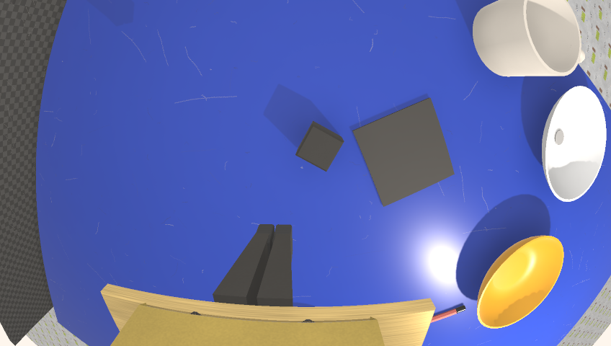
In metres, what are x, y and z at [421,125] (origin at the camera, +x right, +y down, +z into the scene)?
(0.109, -0.044, 0.240)

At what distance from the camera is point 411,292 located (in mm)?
298

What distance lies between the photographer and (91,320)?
362 millimetres

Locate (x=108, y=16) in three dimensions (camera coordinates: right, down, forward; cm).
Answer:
(-22.5, -17.9, 21.9)

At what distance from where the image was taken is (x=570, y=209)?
0.850 ft

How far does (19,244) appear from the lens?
29.6 cm

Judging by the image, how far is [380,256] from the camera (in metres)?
0.28

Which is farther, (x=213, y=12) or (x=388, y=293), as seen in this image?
(x=388, y=293)

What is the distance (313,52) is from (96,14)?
10.49 inches

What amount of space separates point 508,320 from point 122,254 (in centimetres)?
54.5

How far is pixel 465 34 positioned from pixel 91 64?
1.344 ft

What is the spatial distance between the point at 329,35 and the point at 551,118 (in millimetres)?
243

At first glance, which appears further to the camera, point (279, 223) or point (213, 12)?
point (279, 223)

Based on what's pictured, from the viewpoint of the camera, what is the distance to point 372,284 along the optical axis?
0.29 m

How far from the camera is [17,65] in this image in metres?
0.21

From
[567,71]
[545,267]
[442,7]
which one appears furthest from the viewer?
[545,267]

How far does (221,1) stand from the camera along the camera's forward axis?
0.22 metres
